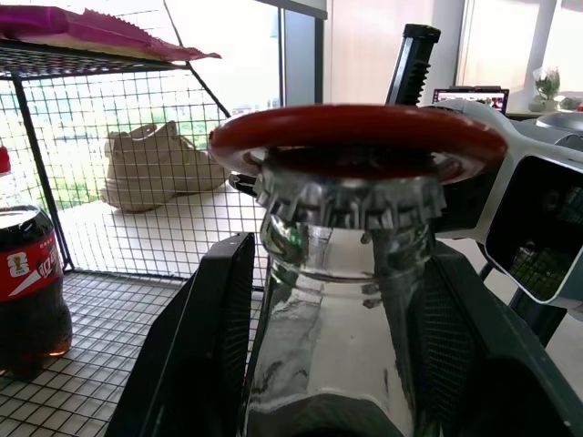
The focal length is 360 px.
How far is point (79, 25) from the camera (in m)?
0.162
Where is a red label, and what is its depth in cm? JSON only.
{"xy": [29, 268], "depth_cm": 22.5}
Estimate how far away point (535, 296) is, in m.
0.108
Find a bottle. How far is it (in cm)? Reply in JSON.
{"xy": [35, 318], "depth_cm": 23.4}
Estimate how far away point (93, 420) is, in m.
0.206
